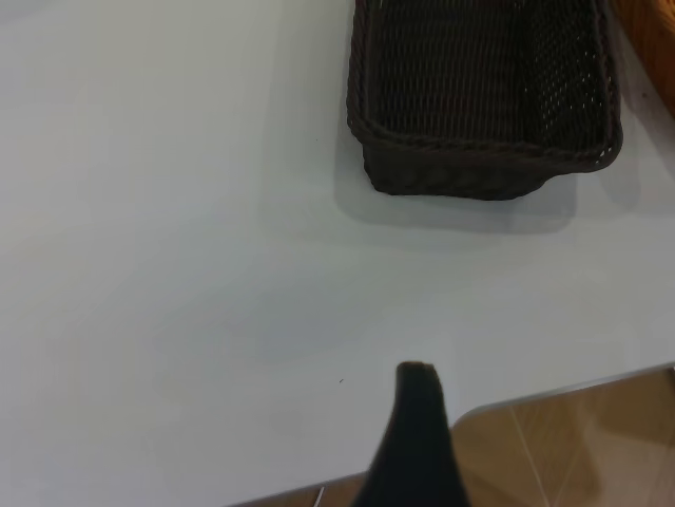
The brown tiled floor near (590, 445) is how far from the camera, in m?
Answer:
approximately 1.299 metres
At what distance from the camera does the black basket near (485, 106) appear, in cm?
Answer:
approximately 57.9 centimetres
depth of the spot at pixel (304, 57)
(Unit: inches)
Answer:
approximately 24.3 inches
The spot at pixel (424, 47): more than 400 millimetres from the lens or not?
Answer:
yes
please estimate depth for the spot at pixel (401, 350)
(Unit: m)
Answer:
approximately 0.494 metres
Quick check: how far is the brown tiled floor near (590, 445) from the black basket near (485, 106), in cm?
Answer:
approximately 95.2 centimetres
